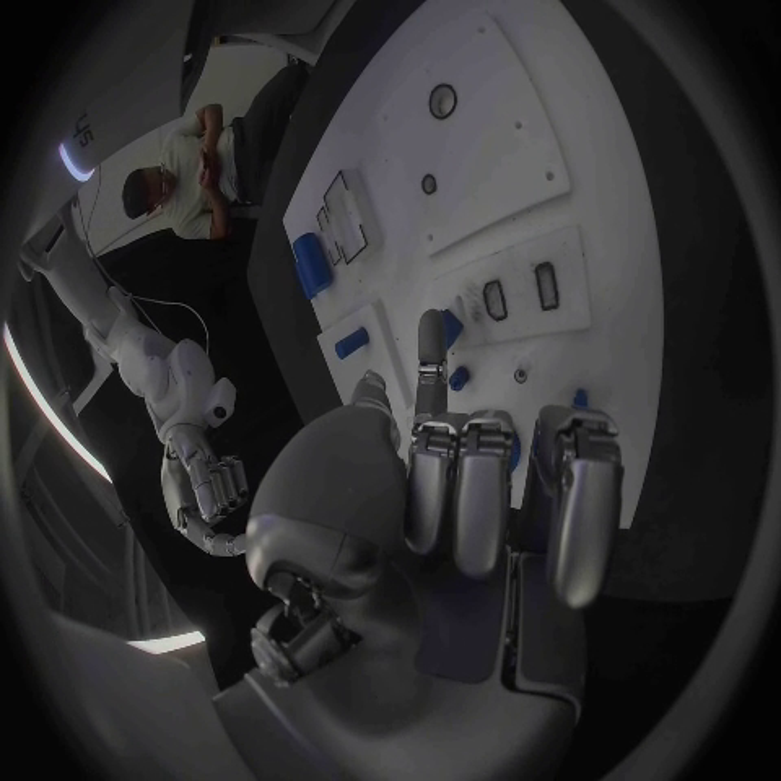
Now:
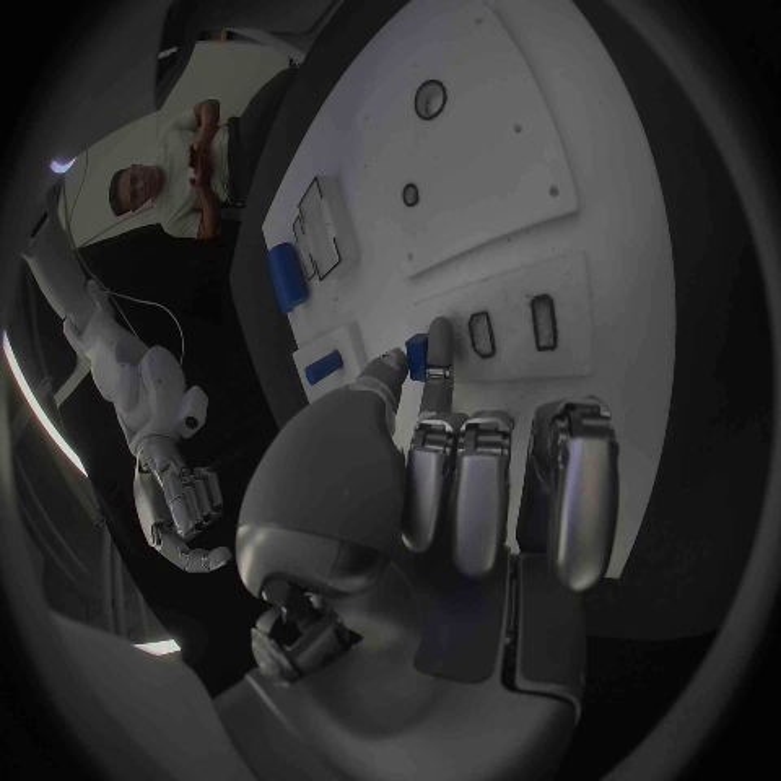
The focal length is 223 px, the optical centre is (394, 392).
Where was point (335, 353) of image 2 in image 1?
[362, 330]
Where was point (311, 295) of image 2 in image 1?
[335, 279]
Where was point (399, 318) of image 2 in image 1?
[421, 292]
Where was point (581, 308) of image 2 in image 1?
[577, 271]
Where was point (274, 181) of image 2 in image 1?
[292, 176]
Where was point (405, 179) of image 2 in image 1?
[424, 171]
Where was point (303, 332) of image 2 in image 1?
[327, 315]
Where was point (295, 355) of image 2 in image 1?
[319, 337]
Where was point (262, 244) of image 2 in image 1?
[284, 237]
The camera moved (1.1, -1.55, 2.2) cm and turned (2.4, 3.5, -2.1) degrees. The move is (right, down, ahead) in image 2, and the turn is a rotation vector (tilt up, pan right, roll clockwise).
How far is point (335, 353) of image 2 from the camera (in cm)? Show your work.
In image 1: (362, 330)
Lens distortion: too large to triangulate
Depth by eye ≈ 22.3 cm
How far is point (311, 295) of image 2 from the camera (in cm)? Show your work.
In image 1: (335, 279)
Lens distortion: too large to triangulate
Depth by eye ≈ 24.5 cm
